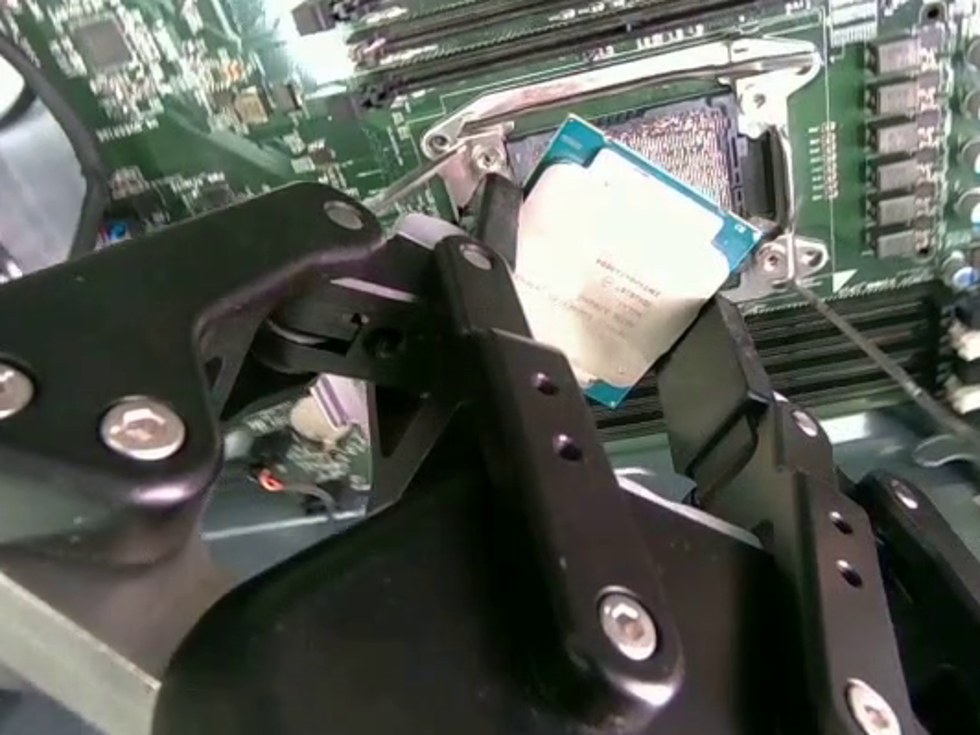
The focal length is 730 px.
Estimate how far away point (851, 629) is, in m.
0.075
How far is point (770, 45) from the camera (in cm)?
17.8
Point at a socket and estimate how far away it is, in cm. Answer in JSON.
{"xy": [693, 142], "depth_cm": 19.0}
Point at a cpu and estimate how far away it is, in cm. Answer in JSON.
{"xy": [638, 264], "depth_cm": 14.4}
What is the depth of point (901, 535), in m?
0.105
